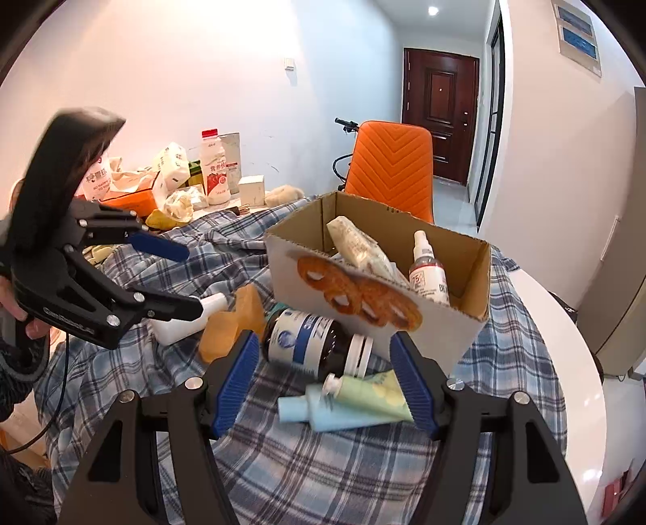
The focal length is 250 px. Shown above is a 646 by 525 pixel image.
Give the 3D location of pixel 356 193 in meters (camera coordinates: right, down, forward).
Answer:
(0.165, -0.363, 1.132)

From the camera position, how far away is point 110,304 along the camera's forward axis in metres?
0.10

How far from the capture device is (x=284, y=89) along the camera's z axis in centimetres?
115.9

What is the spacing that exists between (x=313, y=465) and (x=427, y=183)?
1.13m

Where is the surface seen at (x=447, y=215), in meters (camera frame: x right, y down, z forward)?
(1.365, -0.590, 2.412)

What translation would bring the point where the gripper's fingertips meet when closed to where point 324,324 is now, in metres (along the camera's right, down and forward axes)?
(0.001, 0.007, 0.067)

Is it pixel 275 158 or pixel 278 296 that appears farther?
pixel 275 158

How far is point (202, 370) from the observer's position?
0.21m

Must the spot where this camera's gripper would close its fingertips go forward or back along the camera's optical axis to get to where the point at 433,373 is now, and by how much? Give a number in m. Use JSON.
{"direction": "back", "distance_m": 0.051}

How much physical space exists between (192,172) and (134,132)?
1.319 ft

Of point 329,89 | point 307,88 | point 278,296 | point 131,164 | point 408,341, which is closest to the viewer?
point 408,341

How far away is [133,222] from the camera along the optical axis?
165mm

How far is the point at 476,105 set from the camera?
8.438 ft

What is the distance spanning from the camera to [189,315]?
0.15m

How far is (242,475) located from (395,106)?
152.55 inches

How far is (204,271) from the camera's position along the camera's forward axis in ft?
1.12

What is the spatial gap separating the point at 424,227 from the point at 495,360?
0.17 m

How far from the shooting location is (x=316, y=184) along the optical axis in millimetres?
1810

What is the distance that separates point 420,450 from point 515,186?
1511 millimetres

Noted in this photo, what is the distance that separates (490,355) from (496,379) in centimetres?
3.0

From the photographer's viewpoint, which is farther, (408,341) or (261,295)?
(261,295)

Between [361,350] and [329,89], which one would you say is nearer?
[361,350]

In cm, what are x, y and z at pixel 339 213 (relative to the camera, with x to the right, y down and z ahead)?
(2.4, -7.6, 32.8)

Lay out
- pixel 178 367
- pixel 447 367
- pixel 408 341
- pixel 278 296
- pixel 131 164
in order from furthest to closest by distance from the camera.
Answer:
pixel 131 164 → pixel 278 296 → pixel 178 367 → pixel 447 367 → pixel 408 341

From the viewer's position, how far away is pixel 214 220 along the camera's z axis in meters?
0.44

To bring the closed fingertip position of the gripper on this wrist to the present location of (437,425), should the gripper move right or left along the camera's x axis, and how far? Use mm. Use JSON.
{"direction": "right", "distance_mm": 34}

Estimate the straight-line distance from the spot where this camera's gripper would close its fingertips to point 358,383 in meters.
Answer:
0.07
